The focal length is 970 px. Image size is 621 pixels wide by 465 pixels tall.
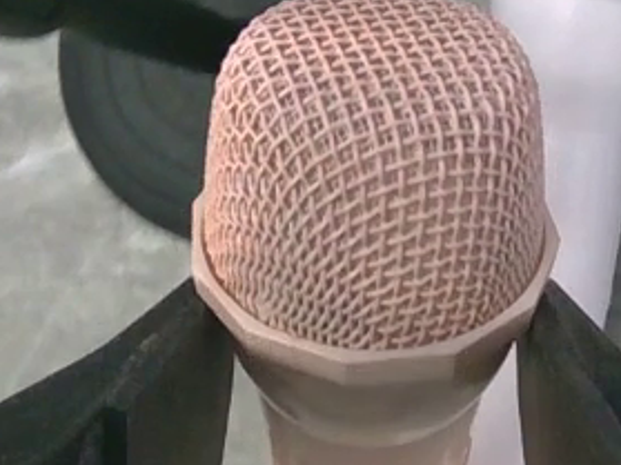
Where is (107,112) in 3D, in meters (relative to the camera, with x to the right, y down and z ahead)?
(-0.057, -0.035, 0.281)

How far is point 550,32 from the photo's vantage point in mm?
213

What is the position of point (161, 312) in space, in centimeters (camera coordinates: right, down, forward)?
(-1.9, 1.0, 12.9)

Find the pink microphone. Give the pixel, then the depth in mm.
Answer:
(375,170), 112 mm

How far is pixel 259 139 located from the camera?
11.7cm

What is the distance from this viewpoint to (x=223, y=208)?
12.3 centimetres

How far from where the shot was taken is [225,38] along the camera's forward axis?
246 mm

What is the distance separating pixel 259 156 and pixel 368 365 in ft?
0.094

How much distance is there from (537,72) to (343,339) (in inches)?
4.70

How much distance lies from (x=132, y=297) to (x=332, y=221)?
190mm

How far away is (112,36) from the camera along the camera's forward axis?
0.198m

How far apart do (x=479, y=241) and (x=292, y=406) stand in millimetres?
36

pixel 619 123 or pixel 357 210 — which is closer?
pixel 357 210

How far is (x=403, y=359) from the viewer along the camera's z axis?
119mm

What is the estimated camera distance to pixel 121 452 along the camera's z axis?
93mm

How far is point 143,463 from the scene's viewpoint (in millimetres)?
99

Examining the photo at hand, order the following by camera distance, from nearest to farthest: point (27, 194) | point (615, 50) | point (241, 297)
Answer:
point (241, 297), point (615, 50), point (27, 194)

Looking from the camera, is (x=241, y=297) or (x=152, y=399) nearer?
(x=152, y=399)
